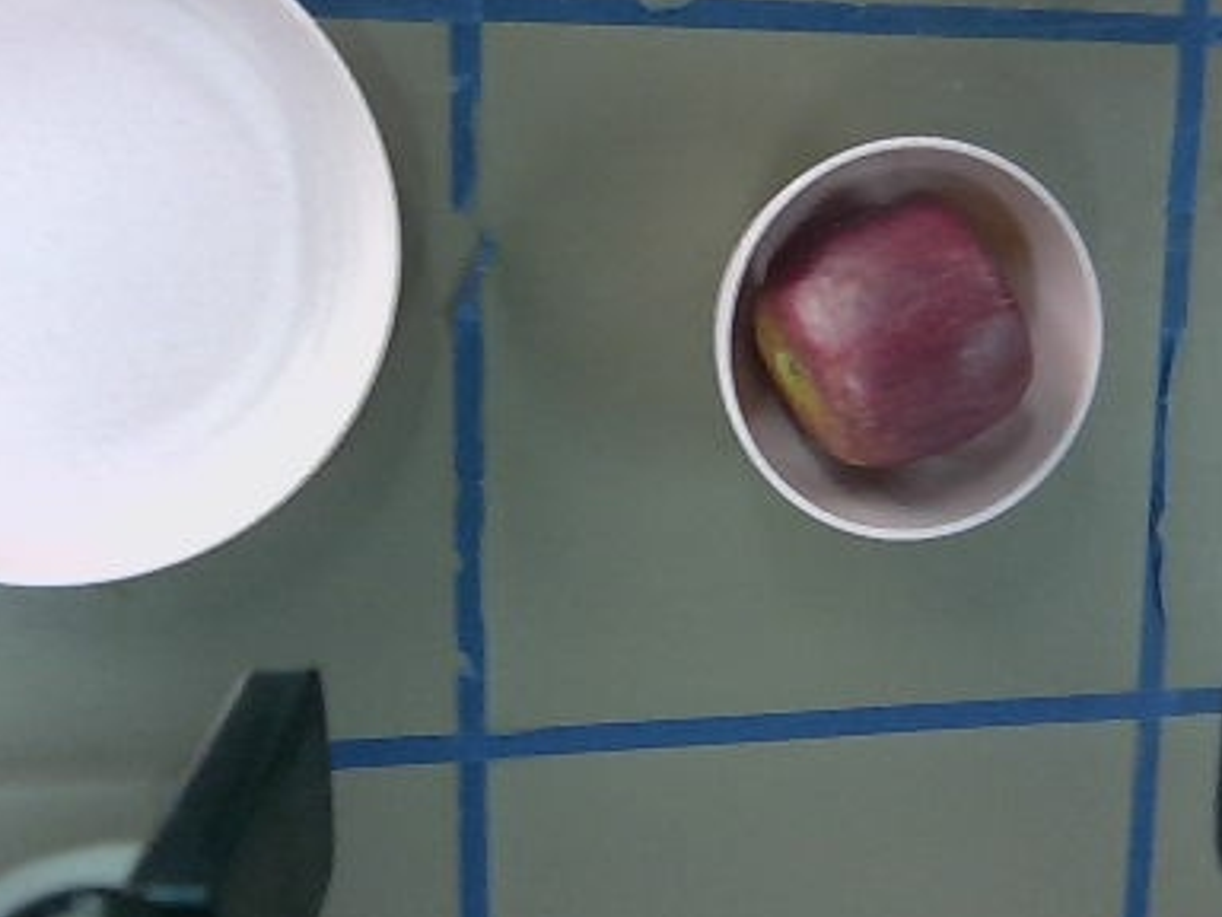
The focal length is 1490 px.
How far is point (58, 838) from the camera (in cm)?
46.8
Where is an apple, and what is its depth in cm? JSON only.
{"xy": [895, 345], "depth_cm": 42.9}
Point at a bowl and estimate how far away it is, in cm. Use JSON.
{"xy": [930, 498], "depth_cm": 46.0}
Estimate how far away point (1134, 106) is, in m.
0.500
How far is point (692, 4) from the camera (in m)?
0.466
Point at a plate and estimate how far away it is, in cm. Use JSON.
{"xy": [23, 243], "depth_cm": 43.5}
